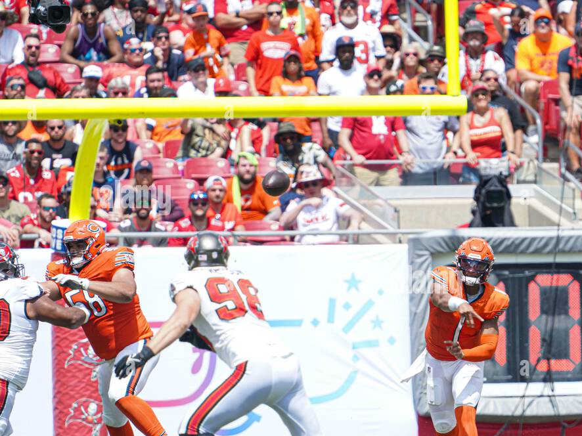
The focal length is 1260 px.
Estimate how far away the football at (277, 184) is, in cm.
1128.1
